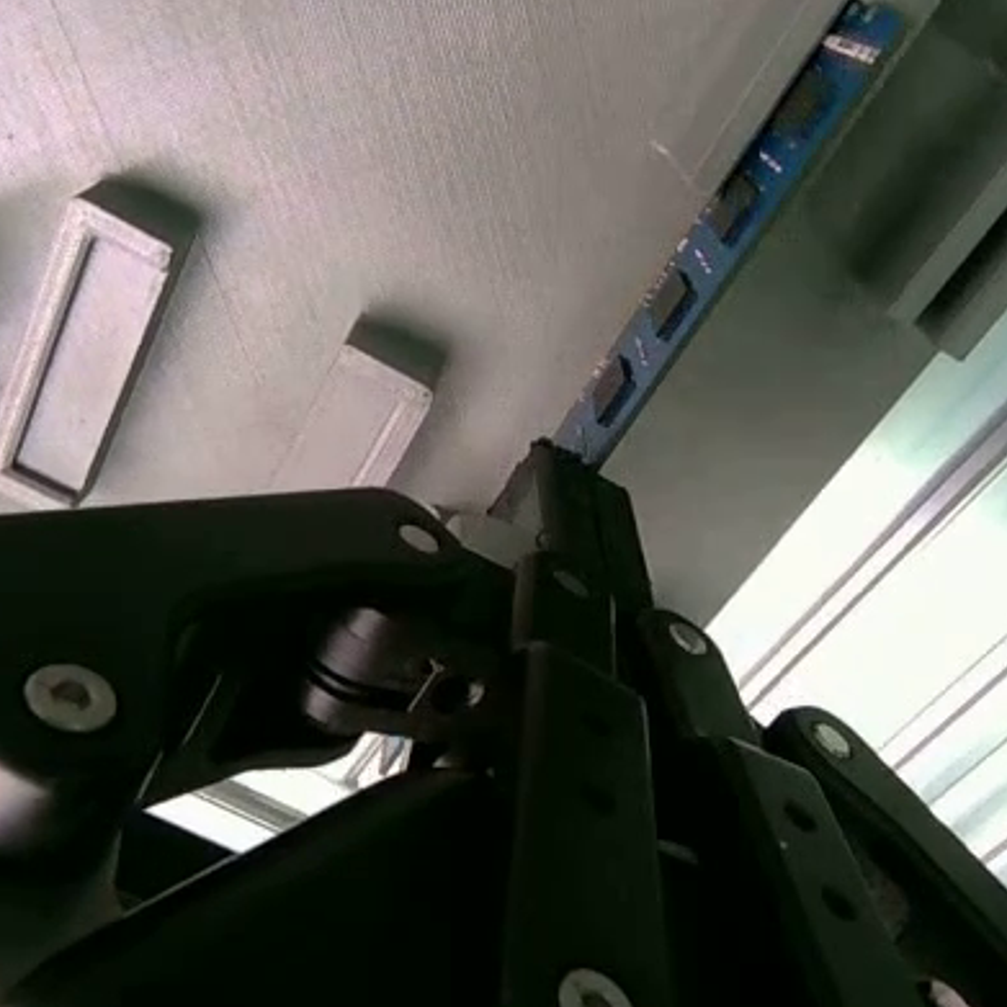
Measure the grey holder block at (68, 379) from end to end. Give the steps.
True size: about 5.9 cm
Edge pixels: (22, 497), (143, 190)
Size in the image = sqrt((143 - 22)^2 + (497 - 190)^2) = 330 px
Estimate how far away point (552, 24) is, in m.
0.151
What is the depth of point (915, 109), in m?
0.155
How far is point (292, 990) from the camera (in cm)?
6.4
